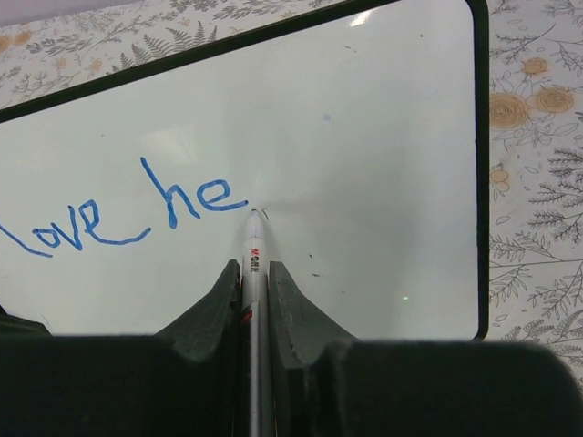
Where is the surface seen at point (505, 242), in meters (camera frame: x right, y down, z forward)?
(0.160, 0.018, 0.308)

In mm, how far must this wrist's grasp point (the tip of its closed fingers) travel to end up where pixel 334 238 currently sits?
72

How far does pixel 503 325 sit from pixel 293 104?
22.1cm

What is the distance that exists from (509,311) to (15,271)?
0.328 m

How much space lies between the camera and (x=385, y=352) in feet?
0.110

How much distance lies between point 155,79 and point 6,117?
77 millimetres

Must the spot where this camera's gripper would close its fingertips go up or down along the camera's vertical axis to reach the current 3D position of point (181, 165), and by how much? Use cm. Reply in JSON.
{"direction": "up", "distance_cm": 4.6}

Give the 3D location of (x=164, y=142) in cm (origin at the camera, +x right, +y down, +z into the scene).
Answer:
(-6.1, -3.6, 18.4)

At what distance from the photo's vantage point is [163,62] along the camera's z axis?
16.7cm

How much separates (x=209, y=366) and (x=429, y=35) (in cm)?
15.8

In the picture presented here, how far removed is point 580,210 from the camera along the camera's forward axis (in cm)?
30.9

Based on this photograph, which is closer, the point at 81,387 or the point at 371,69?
the point at 81,387

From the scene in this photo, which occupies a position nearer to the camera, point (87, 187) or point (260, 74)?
point (260, 74)

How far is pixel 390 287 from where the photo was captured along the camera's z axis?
226 mm

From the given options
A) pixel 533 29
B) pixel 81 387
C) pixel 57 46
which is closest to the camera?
pixel 81 387

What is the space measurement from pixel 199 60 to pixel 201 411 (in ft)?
0.493

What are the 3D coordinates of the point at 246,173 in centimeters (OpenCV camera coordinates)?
(-2.2, -2.2, 19.2)

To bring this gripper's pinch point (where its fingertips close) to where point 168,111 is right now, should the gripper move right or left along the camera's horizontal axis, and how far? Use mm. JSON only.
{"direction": "left", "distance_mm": 44}

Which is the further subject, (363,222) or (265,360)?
(363,222)

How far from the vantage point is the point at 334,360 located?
40mm

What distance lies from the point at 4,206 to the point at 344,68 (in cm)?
19.0

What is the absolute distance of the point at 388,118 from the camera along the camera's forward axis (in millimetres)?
179

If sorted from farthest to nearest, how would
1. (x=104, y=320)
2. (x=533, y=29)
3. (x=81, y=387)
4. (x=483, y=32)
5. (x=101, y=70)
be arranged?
(x=101, y=70), (x=533, y=29), (x=104, y=320), (x=483, y=32), (x=81, y=387)

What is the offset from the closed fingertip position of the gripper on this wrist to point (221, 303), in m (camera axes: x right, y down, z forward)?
(-0.005, 0.001, -0.051)

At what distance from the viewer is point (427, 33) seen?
0.533 ft

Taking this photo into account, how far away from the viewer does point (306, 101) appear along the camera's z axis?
17.5 cm

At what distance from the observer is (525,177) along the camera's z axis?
326 mm
